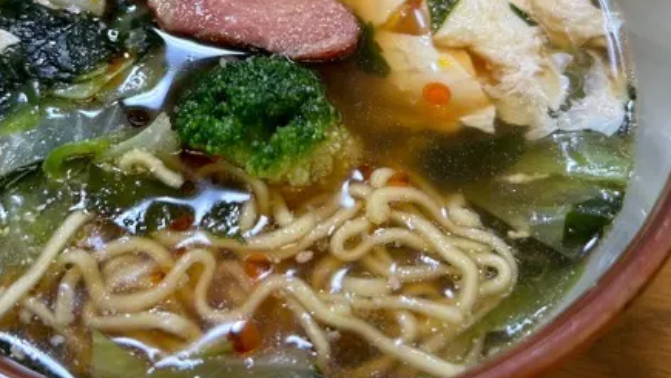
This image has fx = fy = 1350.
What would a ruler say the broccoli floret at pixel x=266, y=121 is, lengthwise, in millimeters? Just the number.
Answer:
38
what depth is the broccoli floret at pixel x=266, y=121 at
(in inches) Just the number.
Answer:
11.2
